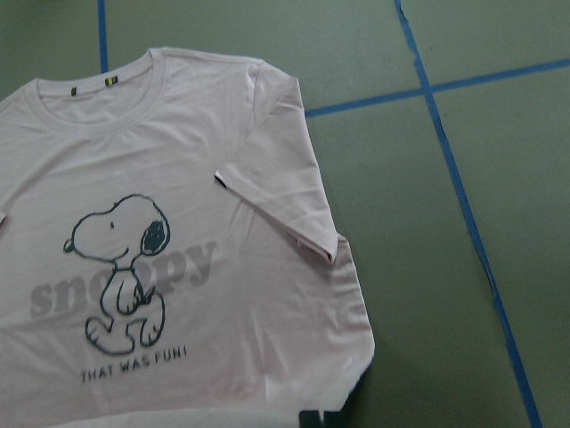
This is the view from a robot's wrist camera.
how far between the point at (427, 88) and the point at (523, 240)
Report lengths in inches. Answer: 8.2 in
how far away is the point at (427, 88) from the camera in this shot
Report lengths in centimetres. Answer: 50.2 cm
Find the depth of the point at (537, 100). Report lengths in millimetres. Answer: 487 mm
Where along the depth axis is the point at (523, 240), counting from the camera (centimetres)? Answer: 43.7 cm
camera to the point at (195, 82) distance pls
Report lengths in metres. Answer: 0.527 m
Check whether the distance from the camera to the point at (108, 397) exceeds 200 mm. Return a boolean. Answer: True
